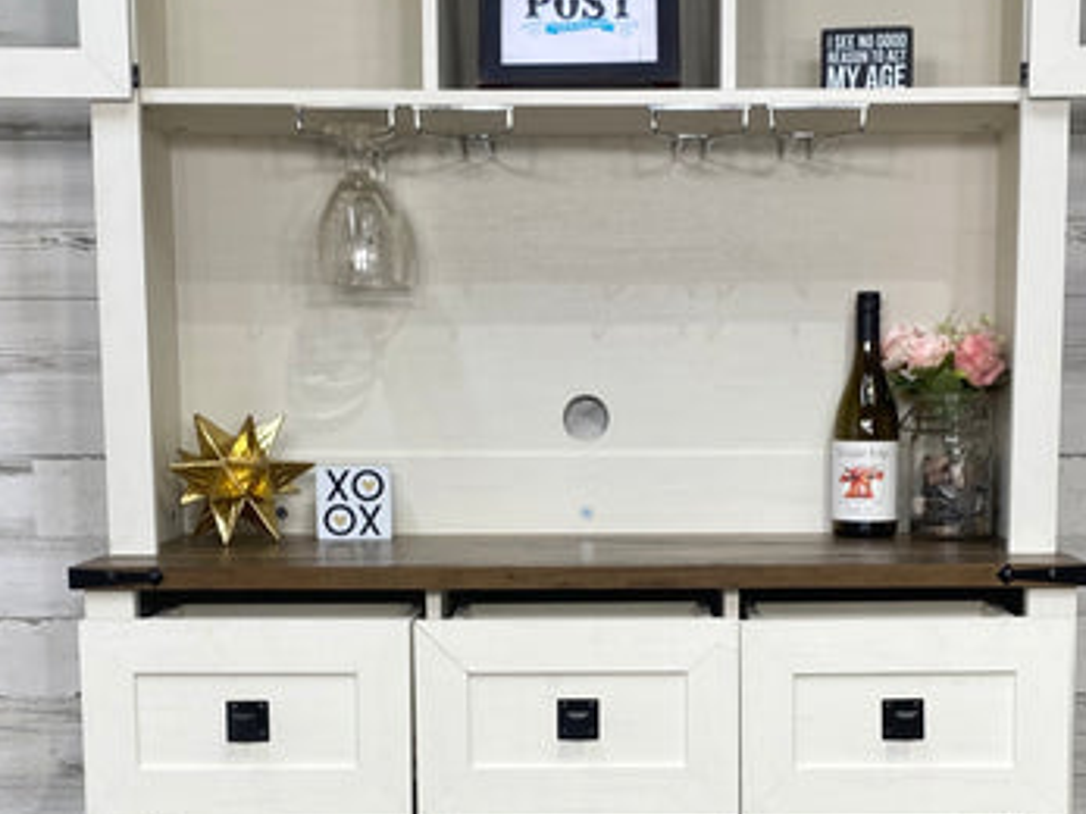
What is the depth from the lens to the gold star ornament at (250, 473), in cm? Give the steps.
Opposite edges: (170, 467), (312, 467)
Real size across the view ≈ 19.6 cm
Size in the image = 312 - 170 = 142 px
Focal length ≈ 1590 px
Distance from the camera = focal length * real size / size in the image = 1590 * 19.6 / 142 = 219.5 cm
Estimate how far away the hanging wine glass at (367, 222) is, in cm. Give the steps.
Opposite edges: (367, 146), (367, 299)
Real size across the view ≈ 21.2 cm
Size in the image = 299 - 146 = 153 px
Distance from the camera = focal length * real size / size in the image = 1590 * 21.2 / 153 = 220.3 cm
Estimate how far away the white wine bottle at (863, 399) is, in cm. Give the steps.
Opposite edges: (865, 290), (863, 538)
Real size across the view ≈ 34.7 cm
Size in the image = sqrt((865 - 863)^2 + (538 - 290)^2) = 248 px
Distance from the camera = focal length * real size / size in the image = 1590 * 34.7 / 248 = 222.5 cm
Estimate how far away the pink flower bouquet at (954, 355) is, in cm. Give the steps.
Opposite edges: (884, 360), (1009, 355)
Real size across the view ≈ 17.0 cm
Size in the image = sqrt((1009 - 884)^2 + (360 - 355)^2) = 125 px
Distance from the camera = focal length * real size / size in the image = 1590 * 17.0 / 125 = 216.2 cm
